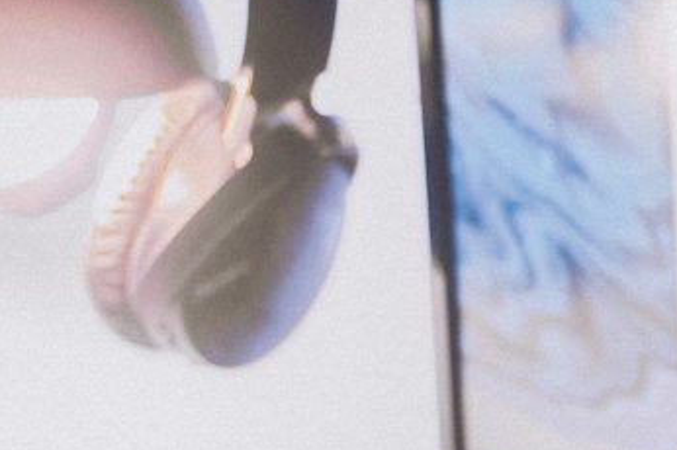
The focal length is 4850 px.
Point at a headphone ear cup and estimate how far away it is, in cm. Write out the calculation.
Position in the image: (157, 210)
Edge pixels: (112, 327), (210, 77)
Apparent size = √((210 - 112)² + (327 - 77)²) = 269 px
True size ≈ 8.2 cm
Distance from the camera = focal length × true size / apparent size = 4850 × 8.2 / 269 = 147.8 cm
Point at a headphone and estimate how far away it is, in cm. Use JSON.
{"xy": [257, 130], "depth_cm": 144.5}
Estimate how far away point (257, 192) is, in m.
1.46
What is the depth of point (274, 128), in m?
1.45
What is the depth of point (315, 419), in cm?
170.1
